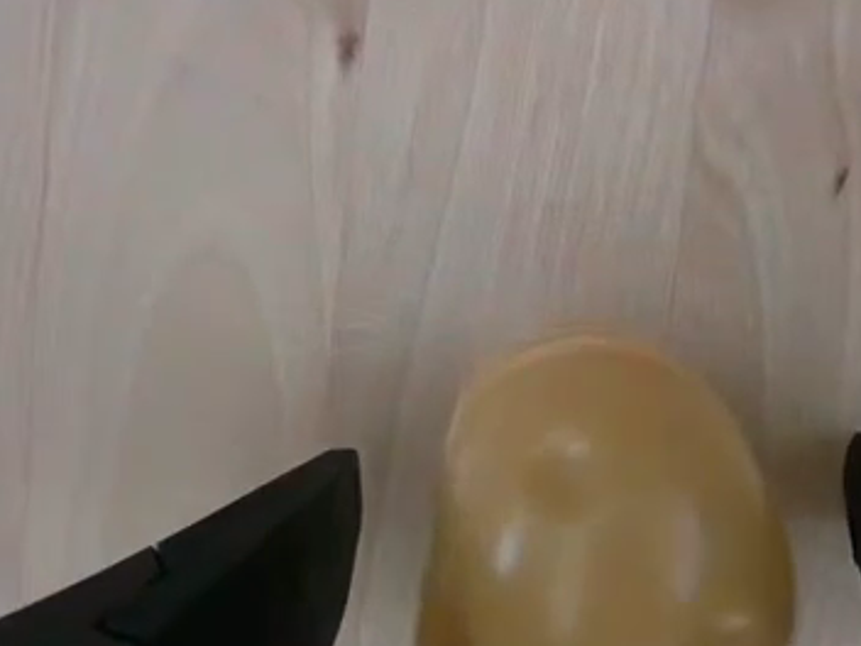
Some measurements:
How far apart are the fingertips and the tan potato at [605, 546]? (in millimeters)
17 millimeters.
